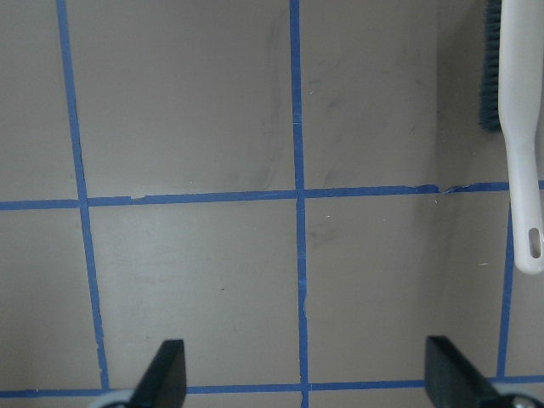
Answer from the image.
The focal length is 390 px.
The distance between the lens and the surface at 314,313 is 0.46 m.
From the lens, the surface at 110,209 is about 0.45 m away.
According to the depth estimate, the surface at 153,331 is 0.47 m from the camera.
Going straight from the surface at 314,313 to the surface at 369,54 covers 0.30 m.
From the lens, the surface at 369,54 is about 0.41 m away.
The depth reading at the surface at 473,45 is 0.41 m.
